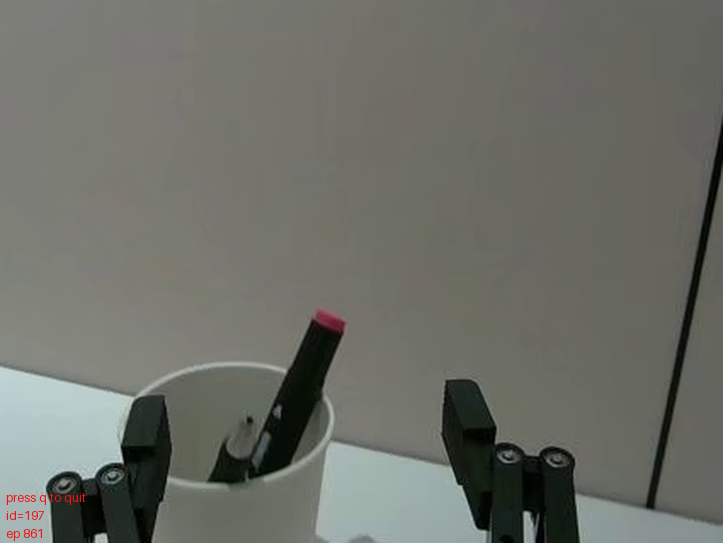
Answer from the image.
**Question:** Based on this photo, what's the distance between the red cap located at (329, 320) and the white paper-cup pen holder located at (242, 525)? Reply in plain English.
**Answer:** The actual distance between the red cap located at (329, 320) and the white paper-cup pen holder located at (242, 525) is close to 8.9 centimetres.

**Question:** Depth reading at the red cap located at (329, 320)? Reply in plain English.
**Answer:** The z-distance from the camera to the red cap located at (329, 320) is 28.8 centimetres.

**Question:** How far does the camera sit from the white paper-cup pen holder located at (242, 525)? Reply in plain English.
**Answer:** The scene depth at the white paper-cup pen holder located at (242, 525) is 23.8 centimetres.

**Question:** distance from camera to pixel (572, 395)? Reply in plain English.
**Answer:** The distance from the camera to pixel (572, 395) comes out to 39.6 centimetres.

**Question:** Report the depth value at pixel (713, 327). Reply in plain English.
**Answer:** Pixel (713, 327) is at a depth of 36.2 centimetres.

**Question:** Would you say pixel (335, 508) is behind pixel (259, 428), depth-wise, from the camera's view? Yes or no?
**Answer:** yes

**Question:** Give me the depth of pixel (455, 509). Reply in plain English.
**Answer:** Measured from the camera, pixel (455, 509) is 39.7 centimetres away.

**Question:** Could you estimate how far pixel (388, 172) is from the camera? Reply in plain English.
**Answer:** The distance from the camera to pixel (388, 172) comes out to 37.3 centimetres.

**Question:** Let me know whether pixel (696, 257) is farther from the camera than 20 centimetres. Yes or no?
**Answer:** yes

